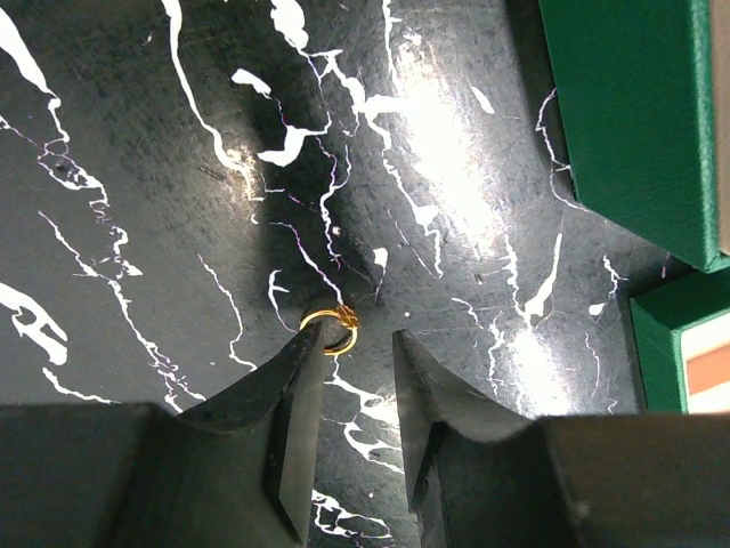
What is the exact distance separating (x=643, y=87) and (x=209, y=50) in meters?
0.110

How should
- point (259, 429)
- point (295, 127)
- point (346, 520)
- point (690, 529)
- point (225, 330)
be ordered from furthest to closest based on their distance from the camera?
point (346, 520), point (225, 330), point (295, 127), point (259, 429), point (690, 529)

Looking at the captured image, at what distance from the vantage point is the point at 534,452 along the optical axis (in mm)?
37

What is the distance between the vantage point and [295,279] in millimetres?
156

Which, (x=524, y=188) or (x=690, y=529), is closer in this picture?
(x=690, y=529)

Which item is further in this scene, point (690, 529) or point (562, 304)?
point (562, 304)

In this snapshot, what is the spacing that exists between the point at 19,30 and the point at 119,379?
11.5 centimetres

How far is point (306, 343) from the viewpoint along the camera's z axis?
11.9 centimetres

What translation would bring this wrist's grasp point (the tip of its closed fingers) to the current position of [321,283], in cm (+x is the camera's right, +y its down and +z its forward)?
(-1.4, -1.7, 0.9)

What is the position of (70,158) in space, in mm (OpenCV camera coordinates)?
(-88, -36, 131)

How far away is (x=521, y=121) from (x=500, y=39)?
0.083 feet

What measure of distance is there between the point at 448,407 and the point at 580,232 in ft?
0.359

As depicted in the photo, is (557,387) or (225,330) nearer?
(225,330)

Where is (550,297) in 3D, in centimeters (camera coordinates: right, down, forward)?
(7.1, 0.7, 17.1)

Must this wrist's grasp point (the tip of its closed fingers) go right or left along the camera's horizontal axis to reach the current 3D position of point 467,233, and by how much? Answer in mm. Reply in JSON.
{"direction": "right", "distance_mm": 37}

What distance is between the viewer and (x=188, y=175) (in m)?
0.137

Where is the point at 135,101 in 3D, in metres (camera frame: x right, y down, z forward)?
(-0.066, -0.051, 0.126)

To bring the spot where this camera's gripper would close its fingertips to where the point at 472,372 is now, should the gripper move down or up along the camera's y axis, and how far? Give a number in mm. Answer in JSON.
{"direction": "down", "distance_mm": 20}

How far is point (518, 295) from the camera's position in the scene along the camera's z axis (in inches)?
6.63

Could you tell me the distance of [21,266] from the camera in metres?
0.144

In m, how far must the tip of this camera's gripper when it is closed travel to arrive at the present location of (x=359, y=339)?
0.021

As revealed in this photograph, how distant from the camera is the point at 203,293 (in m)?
0.155

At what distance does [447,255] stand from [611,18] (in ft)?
0.269

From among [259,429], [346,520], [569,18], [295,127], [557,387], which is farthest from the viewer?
[346,520]

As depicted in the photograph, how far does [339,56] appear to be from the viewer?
12.6 cm

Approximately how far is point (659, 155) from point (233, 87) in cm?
11.2

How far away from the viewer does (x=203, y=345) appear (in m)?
0.164
